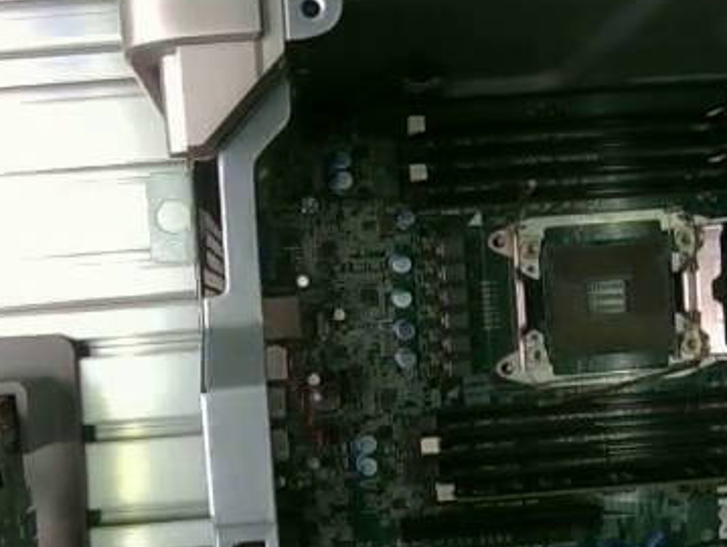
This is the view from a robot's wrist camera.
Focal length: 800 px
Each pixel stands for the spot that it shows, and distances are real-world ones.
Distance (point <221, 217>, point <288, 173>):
0.14 m
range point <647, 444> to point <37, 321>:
0.28 m
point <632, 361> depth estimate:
0.36 m
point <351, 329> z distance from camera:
0.35 m
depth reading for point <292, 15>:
0.21 m
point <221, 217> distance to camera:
0.22 m
